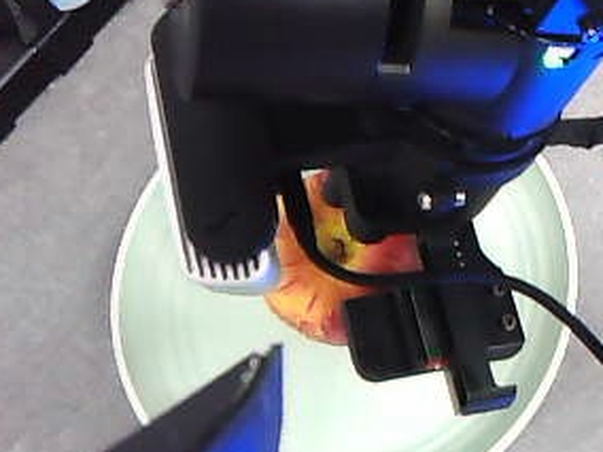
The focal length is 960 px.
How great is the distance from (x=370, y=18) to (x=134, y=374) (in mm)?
259

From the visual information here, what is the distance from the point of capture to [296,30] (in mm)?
212

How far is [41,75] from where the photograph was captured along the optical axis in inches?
20.21

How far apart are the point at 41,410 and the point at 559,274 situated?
239mm

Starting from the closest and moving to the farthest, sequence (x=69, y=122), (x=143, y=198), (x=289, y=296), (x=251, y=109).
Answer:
(x=251, y=109), (x=289, y=296), (x=143, y=198), (x=69, y=122)

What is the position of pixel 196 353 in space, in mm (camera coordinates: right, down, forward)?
(-46, 56, 448)

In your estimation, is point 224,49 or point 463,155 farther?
point 463,155

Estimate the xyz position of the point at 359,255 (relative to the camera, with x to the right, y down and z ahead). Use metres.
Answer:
(0.019, 0.010, 0.316)

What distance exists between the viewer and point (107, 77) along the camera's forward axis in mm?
513

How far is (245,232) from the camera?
0.256 m

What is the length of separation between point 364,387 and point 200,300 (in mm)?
87

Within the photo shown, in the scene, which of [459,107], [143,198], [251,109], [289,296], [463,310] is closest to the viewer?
[459,107]

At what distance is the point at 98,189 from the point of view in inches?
19.42

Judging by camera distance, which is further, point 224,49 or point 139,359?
point 139,359

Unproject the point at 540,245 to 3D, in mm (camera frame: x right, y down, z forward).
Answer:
(106, 9, 421)

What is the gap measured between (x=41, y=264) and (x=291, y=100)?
0.936 ft

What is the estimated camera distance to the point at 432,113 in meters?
0.241

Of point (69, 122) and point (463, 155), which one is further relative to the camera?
point (69, 122)

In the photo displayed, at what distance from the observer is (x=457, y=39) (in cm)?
21.7

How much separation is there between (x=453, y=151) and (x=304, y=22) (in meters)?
0.064

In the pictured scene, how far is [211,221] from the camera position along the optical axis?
25.5 cm

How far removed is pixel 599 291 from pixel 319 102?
0.222m

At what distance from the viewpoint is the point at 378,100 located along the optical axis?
0.235m
